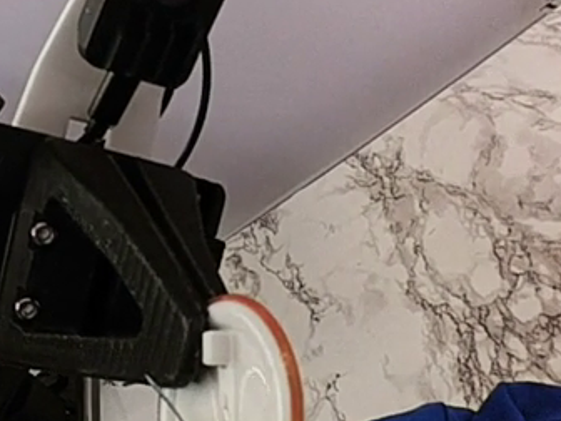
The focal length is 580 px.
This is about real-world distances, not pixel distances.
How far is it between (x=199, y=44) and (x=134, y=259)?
0.262 ft

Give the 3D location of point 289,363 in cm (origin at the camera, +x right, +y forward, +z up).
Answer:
(0.2, 8.9, -2.4)

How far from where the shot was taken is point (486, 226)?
45.1 centimetres

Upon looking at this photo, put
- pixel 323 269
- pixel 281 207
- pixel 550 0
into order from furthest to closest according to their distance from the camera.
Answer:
pixel 550 0 > pixel 281 207 > pixel 323 269

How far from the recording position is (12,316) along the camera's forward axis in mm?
142

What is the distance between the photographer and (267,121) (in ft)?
2.18

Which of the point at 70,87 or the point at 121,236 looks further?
the point at 70,87

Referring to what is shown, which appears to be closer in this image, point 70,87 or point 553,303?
point 70,87

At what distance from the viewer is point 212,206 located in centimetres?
20.3

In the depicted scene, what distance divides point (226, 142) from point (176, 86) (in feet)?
1.61

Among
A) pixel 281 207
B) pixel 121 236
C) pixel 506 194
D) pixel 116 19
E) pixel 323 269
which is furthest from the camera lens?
pixel 281 207

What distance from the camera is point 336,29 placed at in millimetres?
639

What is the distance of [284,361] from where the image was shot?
89 mm

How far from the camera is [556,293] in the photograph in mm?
370

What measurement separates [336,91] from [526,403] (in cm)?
47.9

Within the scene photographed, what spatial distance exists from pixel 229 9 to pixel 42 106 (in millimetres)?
457

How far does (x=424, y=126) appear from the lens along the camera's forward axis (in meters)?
0.59

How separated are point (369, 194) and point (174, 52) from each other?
1.345ft

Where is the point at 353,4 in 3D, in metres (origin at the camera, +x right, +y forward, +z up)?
(0.089, 0.630, 0.233)

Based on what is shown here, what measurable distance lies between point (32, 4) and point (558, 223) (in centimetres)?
52.9

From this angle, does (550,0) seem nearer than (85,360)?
No

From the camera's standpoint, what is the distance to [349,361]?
42.4 centimetres

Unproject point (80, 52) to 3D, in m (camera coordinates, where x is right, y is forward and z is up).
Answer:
(-0.058, 0.158, 0.047)
